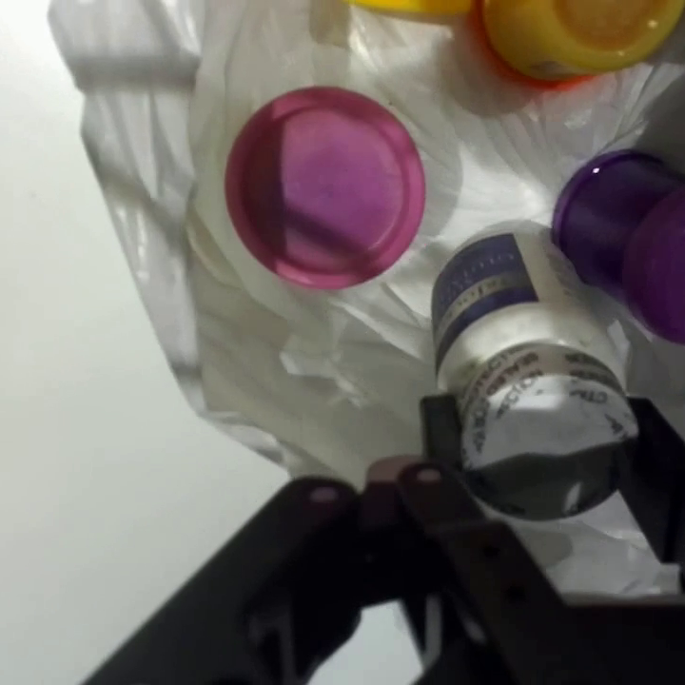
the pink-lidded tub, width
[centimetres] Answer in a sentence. The pink-lidded tub measures 5.0 cm across.
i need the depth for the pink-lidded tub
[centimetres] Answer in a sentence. Seen from the camera, the pink-lidded tub lies at a depth of 17.8 cm.
